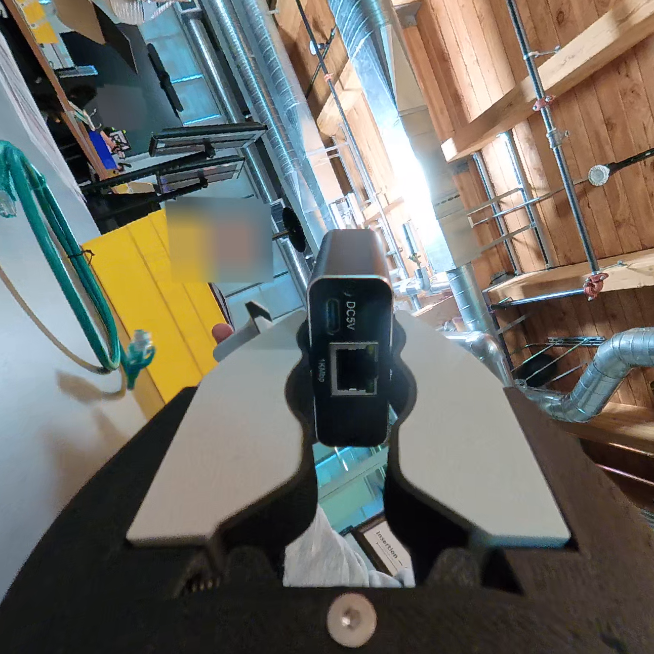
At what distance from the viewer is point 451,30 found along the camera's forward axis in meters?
3.209

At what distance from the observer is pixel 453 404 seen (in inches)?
3.36

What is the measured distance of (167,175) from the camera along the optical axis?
153.3 centimetres

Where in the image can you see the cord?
(77,272)

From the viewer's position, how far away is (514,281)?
3.355 meters

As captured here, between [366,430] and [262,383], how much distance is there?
0.038 m

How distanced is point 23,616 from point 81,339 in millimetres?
263

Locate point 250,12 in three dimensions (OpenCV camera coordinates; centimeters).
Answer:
(-83.3, -359.8, 494.4)

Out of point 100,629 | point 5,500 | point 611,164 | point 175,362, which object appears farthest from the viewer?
point 611,164

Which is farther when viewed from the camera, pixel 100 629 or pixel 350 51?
pixel 350 51

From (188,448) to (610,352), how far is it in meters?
2.621

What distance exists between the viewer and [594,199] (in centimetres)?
266.8

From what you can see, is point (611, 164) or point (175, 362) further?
point (611, 164)

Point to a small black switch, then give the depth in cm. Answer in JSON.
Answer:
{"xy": [349, 361], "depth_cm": 11.0}

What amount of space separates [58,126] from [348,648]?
3.950 metres

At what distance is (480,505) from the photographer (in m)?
0.064

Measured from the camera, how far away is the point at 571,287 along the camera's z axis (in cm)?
267.8

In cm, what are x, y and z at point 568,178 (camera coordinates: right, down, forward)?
(134.3, -80.6, 217.3)

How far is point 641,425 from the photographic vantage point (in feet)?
8.804
